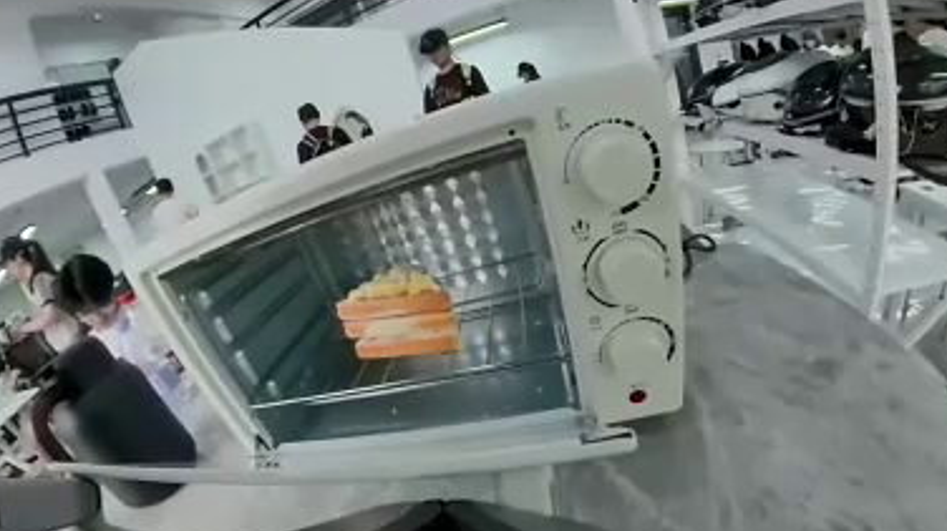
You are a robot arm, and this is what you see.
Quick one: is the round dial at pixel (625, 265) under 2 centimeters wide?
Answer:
No
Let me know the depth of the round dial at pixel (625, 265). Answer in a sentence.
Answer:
The round dial at pixel (625, 265) appears at a camera distance of 211 millimeters.
